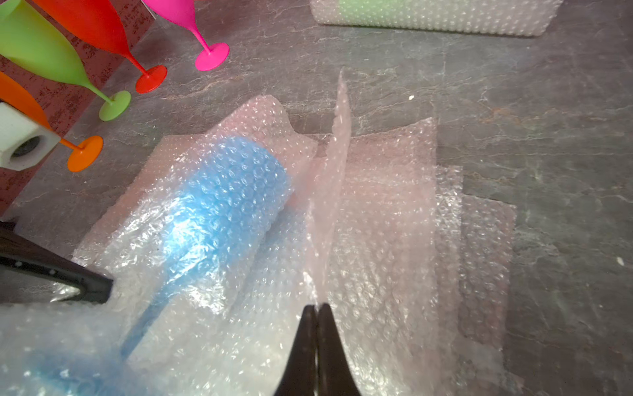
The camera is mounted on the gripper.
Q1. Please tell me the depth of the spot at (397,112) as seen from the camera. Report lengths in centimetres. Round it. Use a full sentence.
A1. The z-distance from the camera to the spot at (397,112) is 29 centimetres.

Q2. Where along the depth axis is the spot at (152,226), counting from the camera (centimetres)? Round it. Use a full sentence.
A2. The spot at (152,226) sits 17 centimetres from the camera.

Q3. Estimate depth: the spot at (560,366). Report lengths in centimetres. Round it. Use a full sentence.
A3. The distance from the camera to the spot at (560,366) is 16 centimetres.

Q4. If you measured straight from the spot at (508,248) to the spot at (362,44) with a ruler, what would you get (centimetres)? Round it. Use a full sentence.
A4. The straight-line distance between the spot at (508,248) and the spot at (362,44) is 32 centimetres.

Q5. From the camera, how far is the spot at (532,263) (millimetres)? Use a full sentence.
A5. The distance between the lens and the spot at (532,263) is 189 millimetres.

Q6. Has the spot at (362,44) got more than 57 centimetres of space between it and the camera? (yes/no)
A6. no

